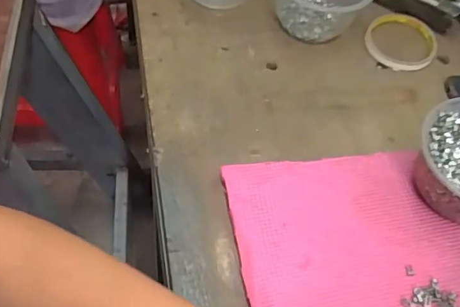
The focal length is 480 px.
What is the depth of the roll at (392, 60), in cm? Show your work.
Edge pixels: (364, 43), (437, 43)
True size ≈ 8.7 cm
Size in pixels = 437 - 364 = 73 px
Distance = focal length × true size / size in pixels = 480 × 8.7 / 73 = 57.2 cm
